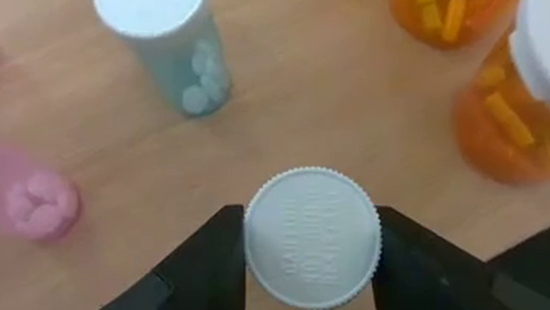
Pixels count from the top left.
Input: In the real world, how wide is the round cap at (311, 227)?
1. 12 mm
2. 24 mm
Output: 2. 24 mm
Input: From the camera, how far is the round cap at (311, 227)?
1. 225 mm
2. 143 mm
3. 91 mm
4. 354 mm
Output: 3. 91 mm
